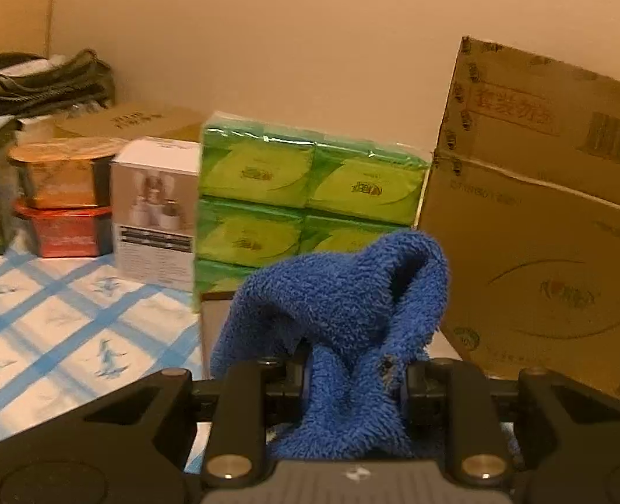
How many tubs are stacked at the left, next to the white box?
Two tubs

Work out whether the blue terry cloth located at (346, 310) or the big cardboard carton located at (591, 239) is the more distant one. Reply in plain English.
Between the blue terry cloth located at (346, 310) and the big cardboard carton located at (591, 239), the object deeper in the scene is the big cardboard carton.

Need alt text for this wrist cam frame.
A gripper holds up a blue cloth in front of packaged goods and boxes.

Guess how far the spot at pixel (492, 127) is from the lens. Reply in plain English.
The range from the camera to the spot at pixel (492, 127) is 40.7 centimeters.

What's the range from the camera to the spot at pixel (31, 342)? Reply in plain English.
The spot at pixel (31, 342) is at a depth of 46.2 centimeters.

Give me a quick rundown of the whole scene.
A dark gripper in the foreground has a fuzzy blue cloth between its jaws. Behind it are green plastic-wrapped packs, a large cardboard carton on the right, and a small box and stacked tubs on the left. A blue and white patterned cloth covers the surface, with a plain wall at the back.

